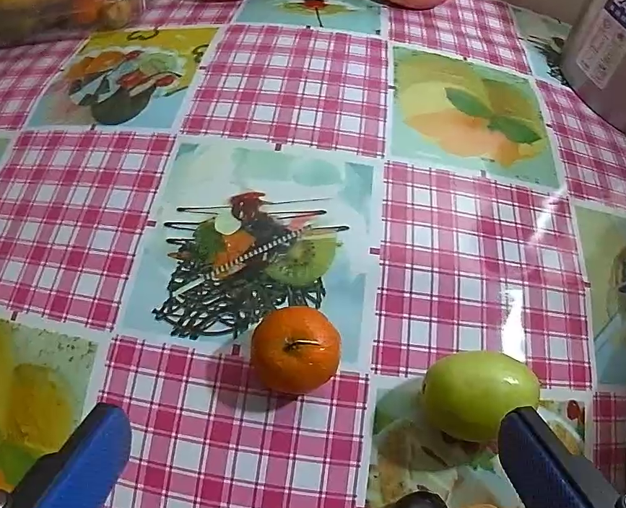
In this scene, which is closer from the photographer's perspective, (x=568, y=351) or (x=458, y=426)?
(x=458, y=426)

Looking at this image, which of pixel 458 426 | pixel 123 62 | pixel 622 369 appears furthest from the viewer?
pixel 123 62

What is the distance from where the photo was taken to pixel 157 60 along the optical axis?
0.286m

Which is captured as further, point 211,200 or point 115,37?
point 115,37

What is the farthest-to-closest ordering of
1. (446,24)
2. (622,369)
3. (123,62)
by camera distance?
1. (446,24)
2. (123,62)
3. (622,369)

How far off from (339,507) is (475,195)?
0.183m

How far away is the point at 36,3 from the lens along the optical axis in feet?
0.900

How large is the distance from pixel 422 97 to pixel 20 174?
10.62 inches

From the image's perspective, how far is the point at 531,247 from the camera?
0.233 metres

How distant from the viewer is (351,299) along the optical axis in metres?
0.213

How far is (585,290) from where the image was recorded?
221 mm

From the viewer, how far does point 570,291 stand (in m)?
0.220

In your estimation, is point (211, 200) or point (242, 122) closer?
point (211, 200)

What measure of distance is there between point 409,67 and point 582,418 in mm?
253

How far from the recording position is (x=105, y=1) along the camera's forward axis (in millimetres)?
288

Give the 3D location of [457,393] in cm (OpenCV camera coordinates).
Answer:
(5.7, 5.4, 16.1)

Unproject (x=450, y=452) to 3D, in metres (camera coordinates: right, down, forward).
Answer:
(0.062, 0.089, 0.180)

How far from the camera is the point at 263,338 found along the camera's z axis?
0.573 ft

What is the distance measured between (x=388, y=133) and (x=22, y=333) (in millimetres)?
238

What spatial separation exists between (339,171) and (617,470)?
0.229 metres

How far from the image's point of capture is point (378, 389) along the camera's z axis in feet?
0.631

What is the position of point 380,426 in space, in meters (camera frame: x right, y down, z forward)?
(0.030, 0.076, 0.184)

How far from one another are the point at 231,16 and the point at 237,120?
0.129 meters
